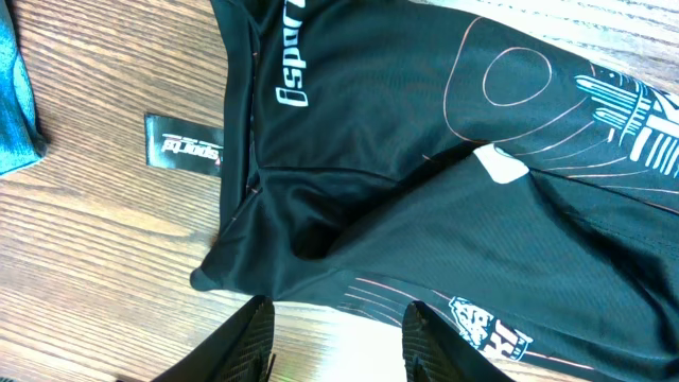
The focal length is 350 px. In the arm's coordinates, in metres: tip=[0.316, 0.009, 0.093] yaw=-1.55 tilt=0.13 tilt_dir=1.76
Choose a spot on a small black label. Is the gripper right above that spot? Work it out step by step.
Small black label: pixel (185, 143)
Spot straight below the gripper: (362, 174)
Gap right in the picture ~ -0.100 m
Gap up in the picture ~ 0.009 m
Picture right, in the arm's axes = (cos(yaw), sin(yaw)) = (cos(-1.55), sin(-1.55)) = (0.021, -1.000)
Picture up, in the arm's axes = (-sin(yaw), cos(yaw)) = (1.000, 0.021)
Move = gap right * picture right + gap up * picture up = -0.100 * (0.021, -1.000) + 0.009 * (1.000, 0.021) = (0.007, 0.100) m
Target = tip + move = (0.316, 0.009) + (0.007, 0.100) = (0.323, 0.109) m
Length of the move = sqrt(0.007**2 + 0.100**2) = 0.100 m
Lined up (within 0.02 m)? 0.100 >= 0.02, so no
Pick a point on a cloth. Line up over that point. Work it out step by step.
Cloth: pixel (22, 142)
Spot straight below the gripper: (362, 174)
Gap right in the picture ~ -0.180 m
Gap up in the picture ~ 0.012 m
Picture right, in the arm's axes = (cos(yaw), sin(yaw)) = (cos(-1.55), sin(-1.55)) = (0.021, -1.000)
Picture up, in the arm's axes = (-sin(yaw), cos(yaw)) = (1.000, 0.021)
Move = gap right * picture right + gap up * picture up = -0.180 * (0.021, -1.000) + 0.012 * (1.000, 0.021) = (0.008, 0.180) m
Target = tip + move = (0.316, 0.009) + (0.008, 0.180) = (0.324, 0.189) m
Length of the move = sqrt(0.008**2 + 0.180**2) = 0.180 m
Lined up before the move (within 0.02 m)? 0.180 >= 0.02, so no
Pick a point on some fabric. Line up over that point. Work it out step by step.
Fabric: pixel (451, 162)
Spot straight below the gripper: (362, 174)
Gap right in the picture ~ 0.043 m
Gap up in the picture ~ 0.010 m
Picture right, in the arm's axes = (cos(yaw), sin(yaw)) = (cos(-1.55), sin(-1.55)) = (0.021, -1.000)
Picture up, in the arm's axes = (-sin(yaw), cos(yaw)) = (1.000, 0.021)
Move = gap right * picture right + gap up * picture up = 0.043 * (0.021, -1.000) + 0.010 * (1.000, 0.021) = (0.011, -0.043) m
Target = tip + move = (0.316, 0.009) + (0.011, -0.043) = (0.327, -0.034) m
Length of the move = sqrt(0.011**2 + (-0.043)**2) = 0.044 m
Lined up before the move (within 0.02 m)? 0.044 >= 0.02, so no
